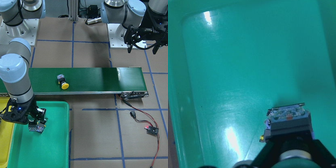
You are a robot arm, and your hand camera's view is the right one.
- jaw alignment to the green-capped button at (288, 121) (cm; positive means left and up): +0.4, +2.6
